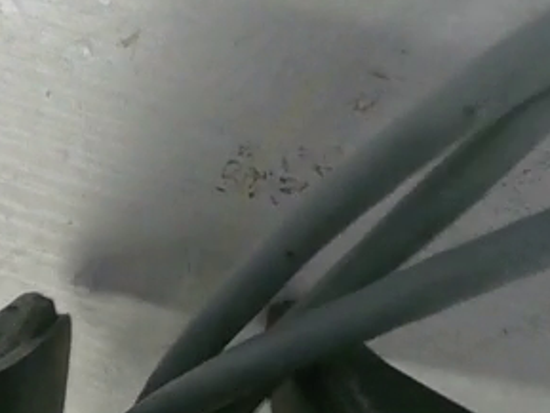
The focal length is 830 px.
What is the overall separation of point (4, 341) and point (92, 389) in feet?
0.21

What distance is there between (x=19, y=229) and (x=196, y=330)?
3.8cm

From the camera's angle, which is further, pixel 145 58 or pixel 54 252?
pixel 54 252

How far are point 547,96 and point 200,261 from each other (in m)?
0.06

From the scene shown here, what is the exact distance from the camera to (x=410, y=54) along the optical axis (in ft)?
0.40

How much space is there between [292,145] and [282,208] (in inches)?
0.48

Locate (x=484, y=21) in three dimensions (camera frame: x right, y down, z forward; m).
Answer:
(0.028, -0.025, 0.117)

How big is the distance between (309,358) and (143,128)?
0.05 m

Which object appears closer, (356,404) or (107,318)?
(356,404)

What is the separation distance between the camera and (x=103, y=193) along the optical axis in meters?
0.14

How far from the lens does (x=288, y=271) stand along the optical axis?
140 mm

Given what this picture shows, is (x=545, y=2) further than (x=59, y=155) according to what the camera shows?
No

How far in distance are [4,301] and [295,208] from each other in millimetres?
64

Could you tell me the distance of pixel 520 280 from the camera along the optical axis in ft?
0.46

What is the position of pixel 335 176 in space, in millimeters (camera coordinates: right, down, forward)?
(9, -5, 133)

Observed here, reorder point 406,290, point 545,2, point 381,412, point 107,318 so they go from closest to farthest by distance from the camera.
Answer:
point 381,412
point 545,2
point 406,290
point 107,318

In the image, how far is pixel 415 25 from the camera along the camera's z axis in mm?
119

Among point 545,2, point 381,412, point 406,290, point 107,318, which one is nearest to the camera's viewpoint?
point 381,412

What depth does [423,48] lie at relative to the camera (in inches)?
4.74

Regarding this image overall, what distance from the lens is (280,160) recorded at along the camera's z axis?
134mm

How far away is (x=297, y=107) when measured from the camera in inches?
5.05

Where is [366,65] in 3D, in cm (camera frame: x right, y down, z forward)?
(1.3, -2.1, 12.3)

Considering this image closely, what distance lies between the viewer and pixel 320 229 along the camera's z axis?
136 mm
